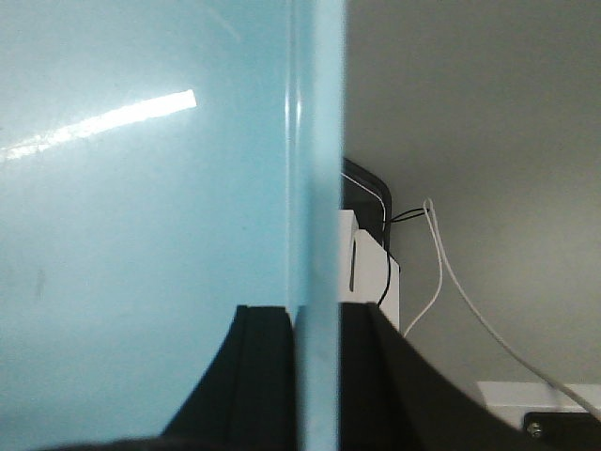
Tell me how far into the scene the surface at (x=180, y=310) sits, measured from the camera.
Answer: 7.1 in
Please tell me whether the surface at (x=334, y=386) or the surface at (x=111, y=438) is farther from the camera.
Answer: the surface at (x=111, y=438)
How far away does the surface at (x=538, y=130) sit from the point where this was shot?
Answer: 38.7 in
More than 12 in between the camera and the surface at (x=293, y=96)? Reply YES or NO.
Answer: NO
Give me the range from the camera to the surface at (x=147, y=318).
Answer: 7.0 in
